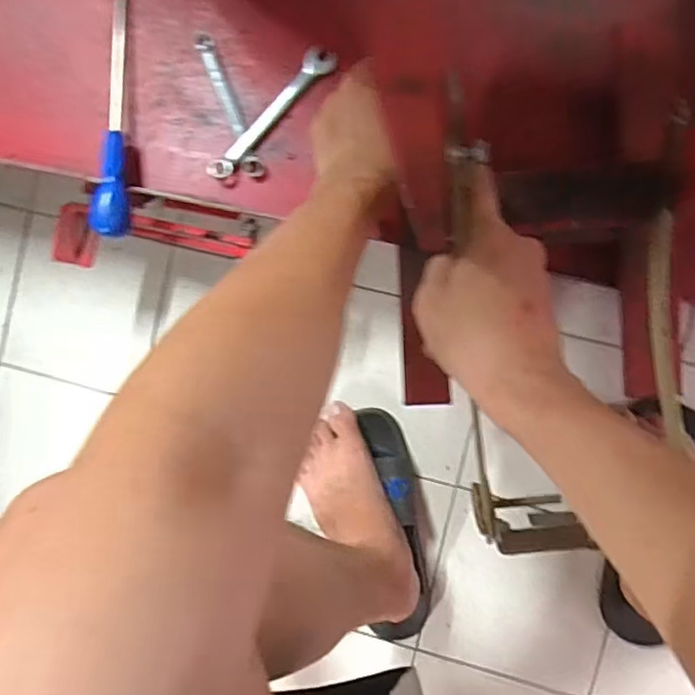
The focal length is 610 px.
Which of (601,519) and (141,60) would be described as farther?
(141,60)

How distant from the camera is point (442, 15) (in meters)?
0.525

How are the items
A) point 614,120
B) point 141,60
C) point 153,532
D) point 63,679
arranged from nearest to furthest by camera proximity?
point 63,679 < point 153,532 < point 614,120 < point 141,60

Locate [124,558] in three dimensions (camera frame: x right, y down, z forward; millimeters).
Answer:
(-62, 59, 172)

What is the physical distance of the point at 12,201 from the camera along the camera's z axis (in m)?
0.752

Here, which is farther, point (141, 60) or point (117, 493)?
point (141, 60)

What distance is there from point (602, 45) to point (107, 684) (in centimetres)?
54.1

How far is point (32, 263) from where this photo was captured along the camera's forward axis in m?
0.768

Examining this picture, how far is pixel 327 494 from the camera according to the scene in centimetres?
68.3

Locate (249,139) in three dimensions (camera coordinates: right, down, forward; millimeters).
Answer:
(-86, -182, 538)

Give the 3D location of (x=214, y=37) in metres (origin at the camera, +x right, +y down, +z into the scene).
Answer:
(-0.117, -0.273, 0.541)

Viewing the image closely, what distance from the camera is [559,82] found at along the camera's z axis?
0.498 metres

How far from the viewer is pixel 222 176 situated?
0.543 m

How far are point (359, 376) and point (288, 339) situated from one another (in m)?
0.448

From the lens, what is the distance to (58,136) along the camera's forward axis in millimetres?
613

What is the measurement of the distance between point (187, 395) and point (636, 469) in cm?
17.5

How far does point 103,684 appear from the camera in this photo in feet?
0.498

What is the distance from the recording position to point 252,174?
54.6 centimetres

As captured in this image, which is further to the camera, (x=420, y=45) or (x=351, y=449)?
(x=351, y=449)

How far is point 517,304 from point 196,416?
177 millimetres

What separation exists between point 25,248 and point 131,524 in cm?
69.6

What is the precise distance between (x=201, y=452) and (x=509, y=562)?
611 millimetres

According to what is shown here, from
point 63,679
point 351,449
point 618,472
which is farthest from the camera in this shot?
point 351,449
